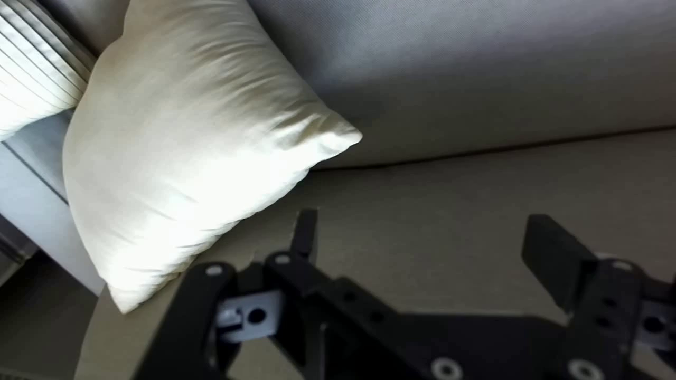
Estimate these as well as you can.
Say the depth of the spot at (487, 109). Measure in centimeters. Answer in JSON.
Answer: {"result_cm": 42.7}
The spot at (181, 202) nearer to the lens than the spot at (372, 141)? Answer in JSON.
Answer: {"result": true}
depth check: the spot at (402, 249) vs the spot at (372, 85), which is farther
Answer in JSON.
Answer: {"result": "spot at (372, 85)"}
